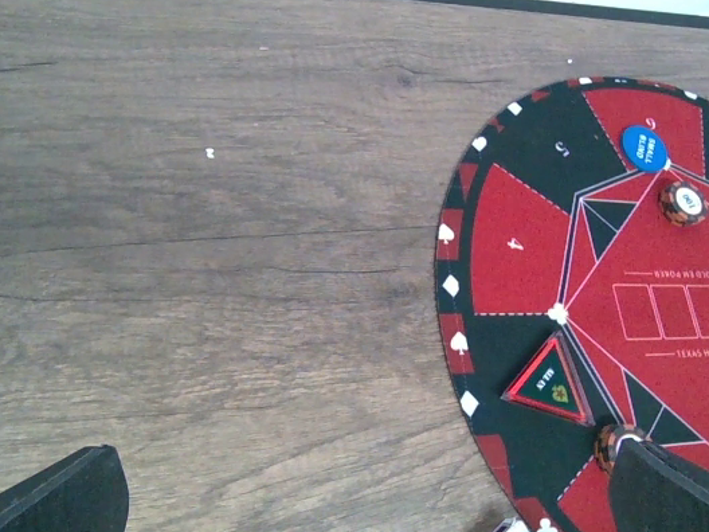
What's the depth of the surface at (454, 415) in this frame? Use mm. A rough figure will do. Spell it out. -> three hundred forty-seven millimetres
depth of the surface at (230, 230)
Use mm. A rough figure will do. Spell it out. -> three hundred fifty-nine millimetres
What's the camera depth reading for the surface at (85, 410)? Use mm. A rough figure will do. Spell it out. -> two hundred ninety-seven millimetres
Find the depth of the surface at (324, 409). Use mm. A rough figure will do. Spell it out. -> three hundred twenty-eight millimetres
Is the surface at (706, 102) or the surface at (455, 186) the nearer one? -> the surface at (455, 186)
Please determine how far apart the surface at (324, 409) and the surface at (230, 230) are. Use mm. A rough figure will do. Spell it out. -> one hundred thirty-four millimetres
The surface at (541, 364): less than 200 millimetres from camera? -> no
